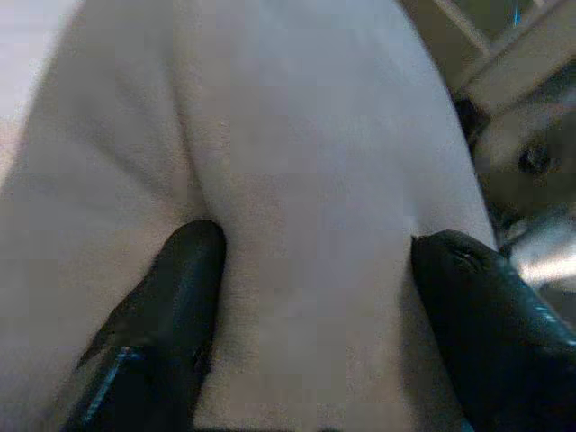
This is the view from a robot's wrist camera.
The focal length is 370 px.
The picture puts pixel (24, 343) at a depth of 0.076m.
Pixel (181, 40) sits 0.102m from the camera.
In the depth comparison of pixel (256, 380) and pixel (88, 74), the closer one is pixel (256, 380).
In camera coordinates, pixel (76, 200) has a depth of 0.095m.
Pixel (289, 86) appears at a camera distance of 0.100m.
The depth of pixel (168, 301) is 0.065m.
